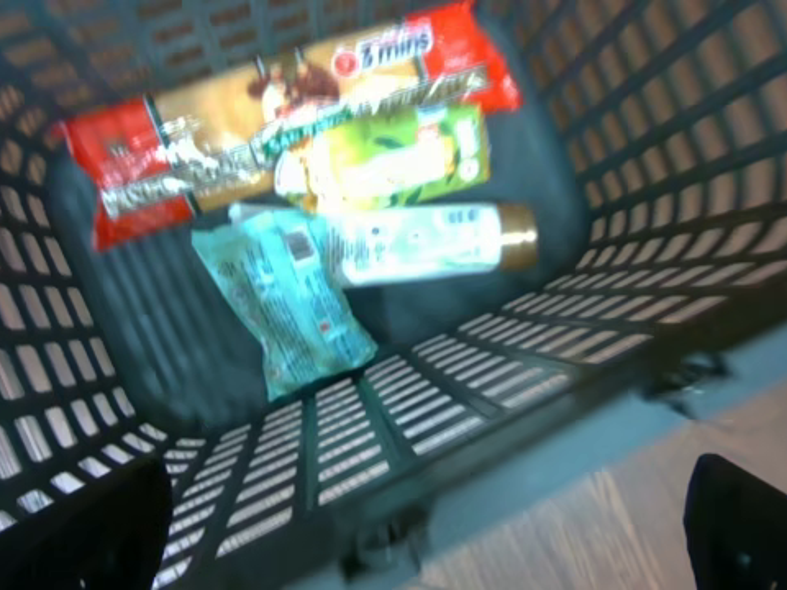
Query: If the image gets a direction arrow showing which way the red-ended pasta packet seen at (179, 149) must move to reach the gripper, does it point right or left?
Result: right
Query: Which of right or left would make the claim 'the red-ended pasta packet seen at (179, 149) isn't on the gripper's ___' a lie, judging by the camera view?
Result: left
